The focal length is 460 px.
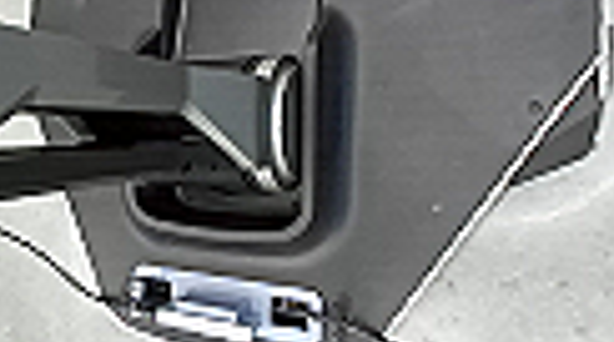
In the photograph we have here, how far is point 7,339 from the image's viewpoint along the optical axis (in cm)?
102.0

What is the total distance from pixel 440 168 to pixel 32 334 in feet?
3.34

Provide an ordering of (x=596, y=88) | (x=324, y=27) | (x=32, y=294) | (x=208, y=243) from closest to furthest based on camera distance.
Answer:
(x=596, y=88) → (x=324, y=27) → (x=208, y=243) → (x=32, y=294)

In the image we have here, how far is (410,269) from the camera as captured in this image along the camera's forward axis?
398 millimetres

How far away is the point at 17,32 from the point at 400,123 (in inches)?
11.86

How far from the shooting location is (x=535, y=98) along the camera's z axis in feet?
1.24

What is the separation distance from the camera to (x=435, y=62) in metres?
0.40

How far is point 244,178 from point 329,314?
0.501 feet

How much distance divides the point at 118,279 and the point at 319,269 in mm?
255

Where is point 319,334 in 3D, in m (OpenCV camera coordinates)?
(0.011, 0.150, 0.422)

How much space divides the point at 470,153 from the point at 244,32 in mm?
273

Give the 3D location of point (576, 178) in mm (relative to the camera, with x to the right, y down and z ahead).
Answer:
(362, 10, 651)

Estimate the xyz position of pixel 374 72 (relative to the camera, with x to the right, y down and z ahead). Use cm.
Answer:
(6.0, -8.8, 41.2)

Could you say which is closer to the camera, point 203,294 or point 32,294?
point 203,294

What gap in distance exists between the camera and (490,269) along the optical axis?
68.0 cm

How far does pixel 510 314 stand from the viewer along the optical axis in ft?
2.23

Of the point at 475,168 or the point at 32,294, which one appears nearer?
the point at 475,168

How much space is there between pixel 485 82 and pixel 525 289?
0.40m

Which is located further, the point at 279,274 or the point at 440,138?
the point at 279,274

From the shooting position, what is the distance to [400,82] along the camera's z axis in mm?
406

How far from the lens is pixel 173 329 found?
0.48 m

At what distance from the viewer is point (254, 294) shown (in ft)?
1.46

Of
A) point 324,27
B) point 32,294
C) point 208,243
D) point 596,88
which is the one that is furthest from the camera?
point 32,294
